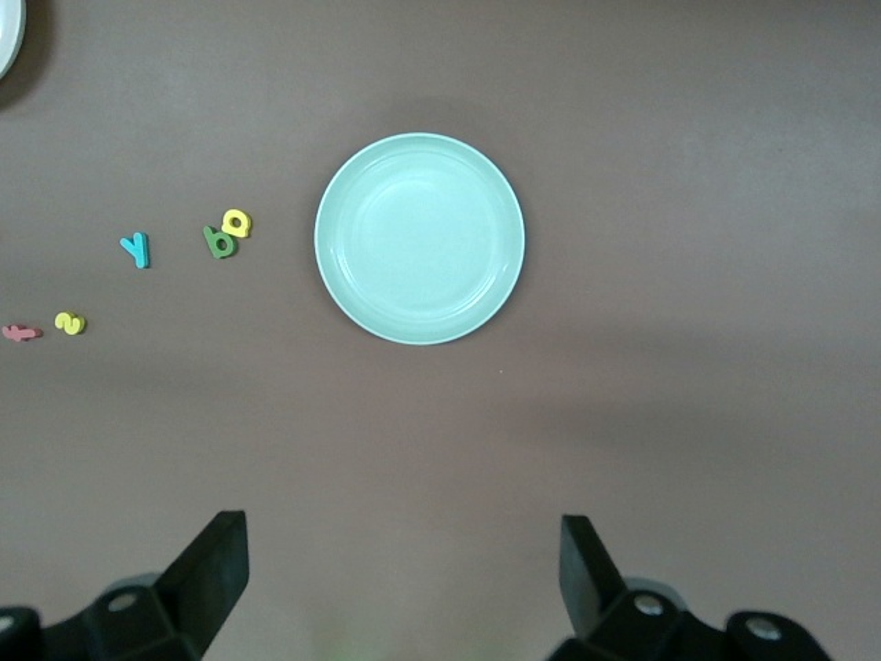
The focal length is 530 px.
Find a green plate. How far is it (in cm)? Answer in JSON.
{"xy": [420, 240], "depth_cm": 51.8}
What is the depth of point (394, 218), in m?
0.513
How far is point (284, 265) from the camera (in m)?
0.535
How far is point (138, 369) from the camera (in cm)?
56.2
